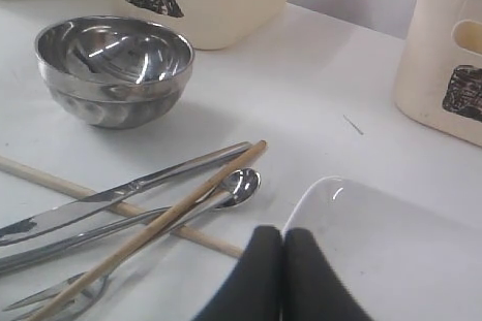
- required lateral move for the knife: left
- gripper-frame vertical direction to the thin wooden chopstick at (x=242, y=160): down
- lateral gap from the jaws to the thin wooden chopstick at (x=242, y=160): left: 0.030 meters
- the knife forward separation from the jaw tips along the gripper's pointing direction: 0.199 meters
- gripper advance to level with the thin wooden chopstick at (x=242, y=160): 0.275 meters
